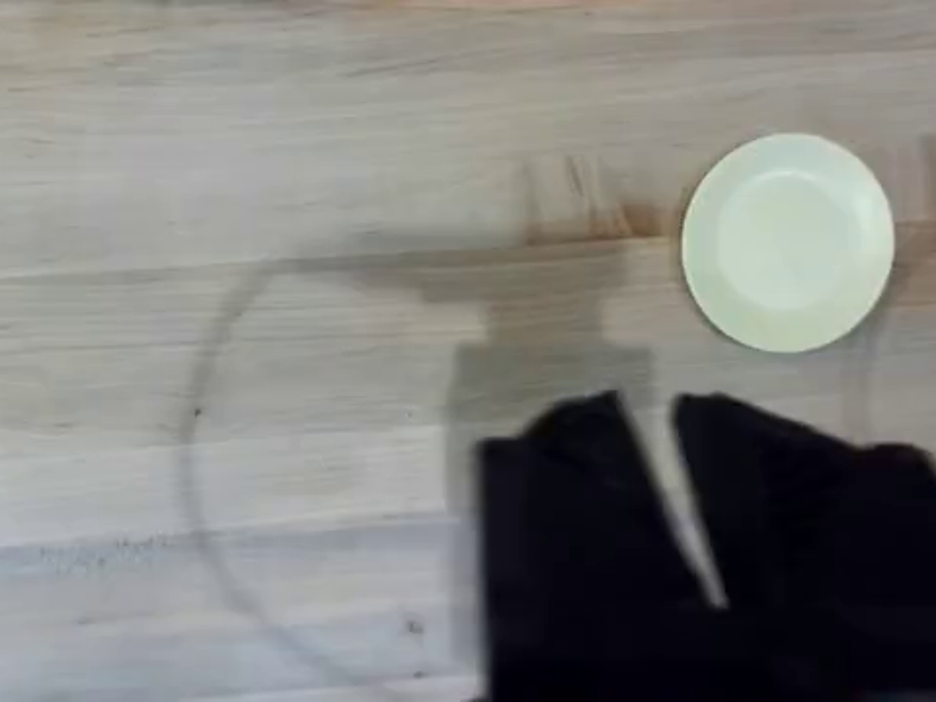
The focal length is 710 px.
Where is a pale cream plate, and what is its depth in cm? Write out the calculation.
Location: (788, 225)
Edges: (787, 135), (787, 351)
Apparent size = 351 - 135 = 216 px
Real size: about 11.6 cm
Depth = focal length * real size / apparent size = 710 * 11.6 / 216 = 38.1 cm
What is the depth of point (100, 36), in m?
0.358
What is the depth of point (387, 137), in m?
0.370
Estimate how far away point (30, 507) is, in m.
0.370
